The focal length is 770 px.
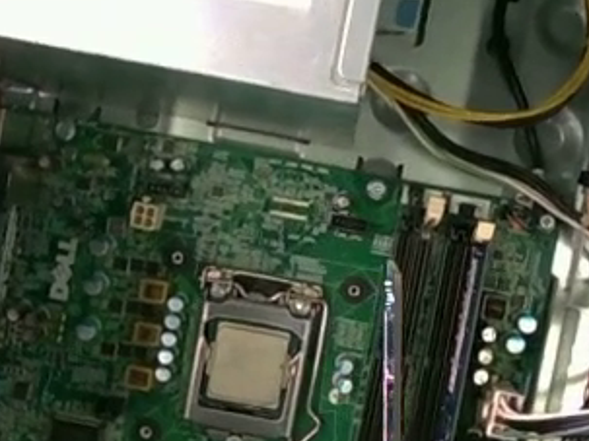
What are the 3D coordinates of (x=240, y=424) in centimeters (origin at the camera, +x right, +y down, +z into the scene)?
(-2.2, 8.4, 32.0)

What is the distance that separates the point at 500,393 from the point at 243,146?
5.67 inches

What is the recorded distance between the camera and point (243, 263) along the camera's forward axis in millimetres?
324

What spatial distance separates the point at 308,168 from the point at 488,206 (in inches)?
3.04

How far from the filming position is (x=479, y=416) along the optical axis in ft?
1.01

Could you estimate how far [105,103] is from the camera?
0.33 m

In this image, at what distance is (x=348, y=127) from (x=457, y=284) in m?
0.10

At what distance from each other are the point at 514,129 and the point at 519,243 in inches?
1.94

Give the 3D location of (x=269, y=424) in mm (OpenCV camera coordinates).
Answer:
(-10, 84, 319)

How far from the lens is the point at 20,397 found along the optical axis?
329 mm

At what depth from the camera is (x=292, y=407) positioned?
32.0 centimetres

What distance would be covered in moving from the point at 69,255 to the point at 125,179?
0.04m

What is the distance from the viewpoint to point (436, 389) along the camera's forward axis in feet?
1.02

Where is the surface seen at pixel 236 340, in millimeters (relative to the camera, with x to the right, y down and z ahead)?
(-23, 49, 317)

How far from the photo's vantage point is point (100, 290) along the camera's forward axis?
1.051 ft

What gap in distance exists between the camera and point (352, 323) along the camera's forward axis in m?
0.32

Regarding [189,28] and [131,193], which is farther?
[131,193]

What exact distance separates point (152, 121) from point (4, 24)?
0.473 ft

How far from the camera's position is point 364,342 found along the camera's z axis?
32.2cm

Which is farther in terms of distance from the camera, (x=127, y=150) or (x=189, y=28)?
(x=127, y=150)
